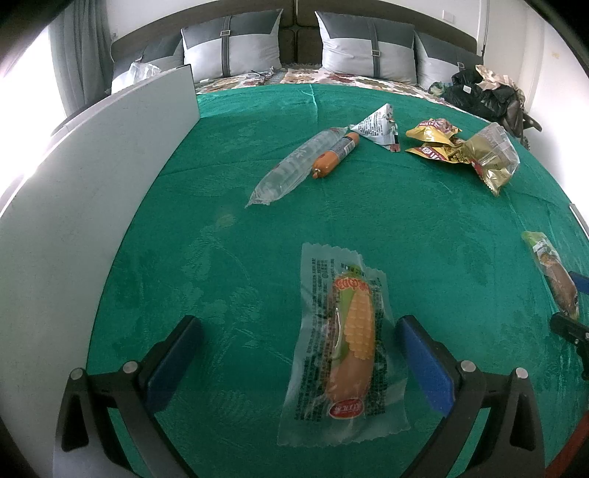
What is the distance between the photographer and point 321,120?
268mm

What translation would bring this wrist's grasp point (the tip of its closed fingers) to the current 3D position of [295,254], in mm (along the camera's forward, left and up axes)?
(8, 1, 33)

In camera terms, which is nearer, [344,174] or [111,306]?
[111,306]

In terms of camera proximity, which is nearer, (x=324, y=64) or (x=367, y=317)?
(x=367, y=317)

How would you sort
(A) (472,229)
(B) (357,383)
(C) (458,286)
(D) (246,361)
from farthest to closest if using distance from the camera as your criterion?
(A) (472,229) → (C) (458,286) → (D) (246,361) → (B) (357,383)

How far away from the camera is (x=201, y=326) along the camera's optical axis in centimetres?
10.9

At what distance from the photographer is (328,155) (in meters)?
0.181

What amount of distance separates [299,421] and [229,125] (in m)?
0.322

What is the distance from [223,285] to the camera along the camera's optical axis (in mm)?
126

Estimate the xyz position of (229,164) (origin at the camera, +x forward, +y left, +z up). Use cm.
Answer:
(20.1, 6.5, 8.4)

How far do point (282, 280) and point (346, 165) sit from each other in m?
0.132

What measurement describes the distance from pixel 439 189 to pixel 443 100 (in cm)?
111.0

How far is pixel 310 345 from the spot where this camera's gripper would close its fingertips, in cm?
3.7

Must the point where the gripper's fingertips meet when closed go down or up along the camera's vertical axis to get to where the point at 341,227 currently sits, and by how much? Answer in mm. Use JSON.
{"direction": "up", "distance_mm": 52}

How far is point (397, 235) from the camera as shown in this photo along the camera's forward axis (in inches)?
5.82

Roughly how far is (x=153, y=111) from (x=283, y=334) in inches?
9.59

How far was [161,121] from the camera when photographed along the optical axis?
0.188 meters

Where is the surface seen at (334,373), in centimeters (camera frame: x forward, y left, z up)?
(8.2, -1.5, -4.9)

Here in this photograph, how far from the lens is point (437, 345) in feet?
0.241

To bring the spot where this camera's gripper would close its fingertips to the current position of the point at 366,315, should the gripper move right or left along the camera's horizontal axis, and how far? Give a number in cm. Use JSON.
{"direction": "right", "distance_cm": 3.0}

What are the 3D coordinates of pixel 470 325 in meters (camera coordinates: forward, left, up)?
(0.106, -0.108, -0.046)

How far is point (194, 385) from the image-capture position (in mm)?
92

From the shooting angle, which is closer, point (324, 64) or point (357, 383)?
point (357, 383)

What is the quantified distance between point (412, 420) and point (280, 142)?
0.858 feet

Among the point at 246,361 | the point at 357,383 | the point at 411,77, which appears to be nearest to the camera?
the point at 357,383

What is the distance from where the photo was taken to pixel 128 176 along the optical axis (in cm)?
14.9

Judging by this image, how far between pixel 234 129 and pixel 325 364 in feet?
0.916
